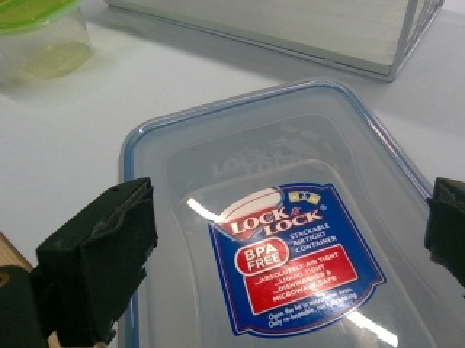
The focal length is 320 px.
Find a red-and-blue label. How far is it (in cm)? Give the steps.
Location: (292, 254)
Edge pixels: (279, 185), (315, 330)
Apparent size = √((315 - 279)² + (330 - 185)²) = 149 px
True size ≈ 5.2 cm
Depth = focal length · true size / apparent size = 320 · 5.2 / 149 = 11.2 cm
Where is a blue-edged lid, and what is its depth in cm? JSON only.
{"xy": [275, 196], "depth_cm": 12.1}
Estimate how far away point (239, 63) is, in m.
0.32
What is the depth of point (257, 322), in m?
0.09
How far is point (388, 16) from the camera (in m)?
0.32
